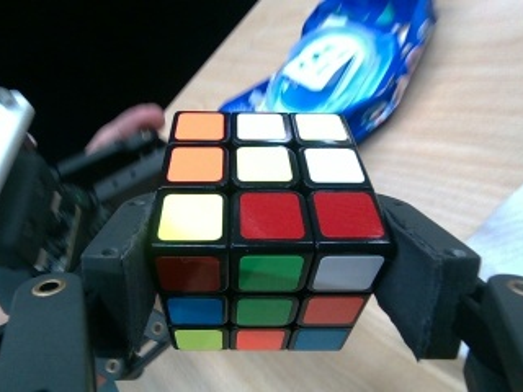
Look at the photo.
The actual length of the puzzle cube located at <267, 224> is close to 0.088 m.
